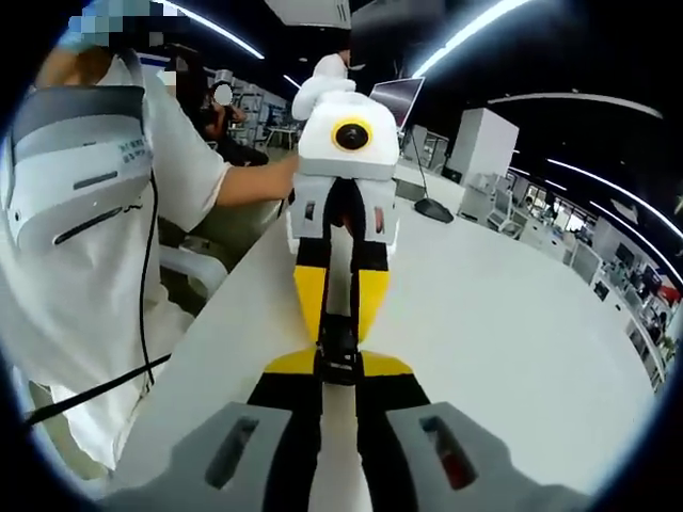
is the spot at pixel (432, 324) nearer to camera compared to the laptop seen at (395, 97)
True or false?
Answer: true
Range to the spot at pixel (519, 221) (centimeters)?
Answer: about 246.8 cm
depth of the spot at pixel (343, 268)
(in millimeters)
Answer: about 228 mm
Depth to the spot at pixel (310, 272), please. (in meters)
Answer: about 0.148 m
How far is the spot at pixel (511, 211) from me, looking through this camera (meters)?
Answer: about 2.608 m
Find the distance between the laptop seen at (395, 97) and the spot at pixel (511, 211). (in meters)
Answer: about 3.042 m
